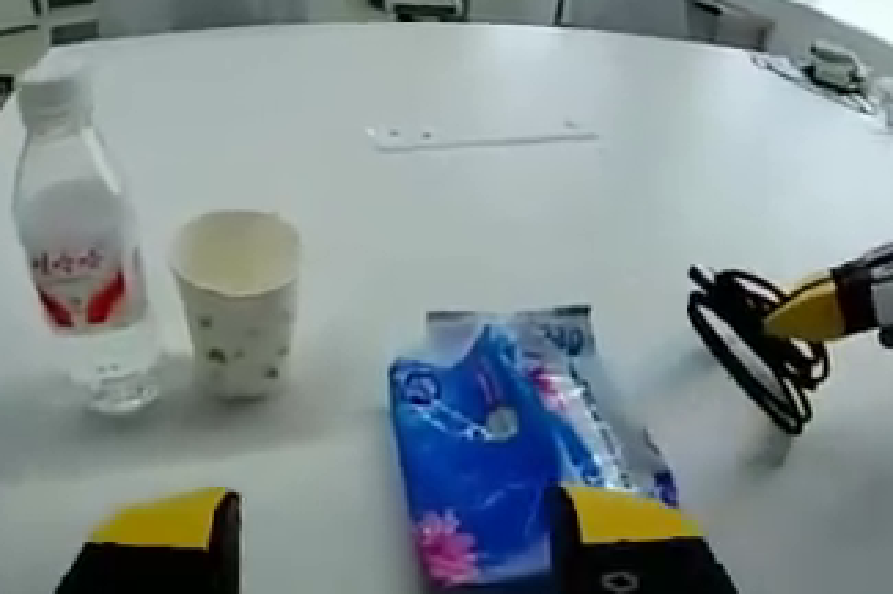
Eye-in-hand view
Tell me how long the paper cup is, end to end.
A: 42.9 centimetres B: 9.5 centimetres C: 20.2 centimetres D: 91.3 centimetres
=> B
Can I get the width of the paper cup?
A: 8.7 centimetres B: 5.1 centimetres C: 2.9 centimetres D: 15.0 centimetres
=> B
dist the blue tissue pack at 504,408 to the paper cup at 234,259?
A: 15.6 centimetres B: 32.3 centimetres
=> A
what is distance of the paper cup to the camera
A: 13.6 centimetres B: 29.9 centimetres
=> B
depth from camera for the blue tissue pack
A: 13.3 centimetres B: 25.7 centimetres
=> B
